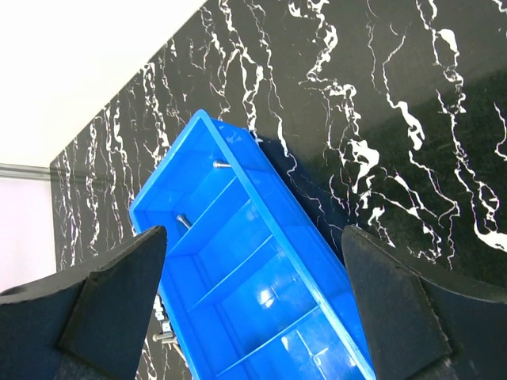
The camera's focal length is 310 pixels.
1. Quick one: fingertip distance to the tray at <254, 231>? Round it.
26 cm
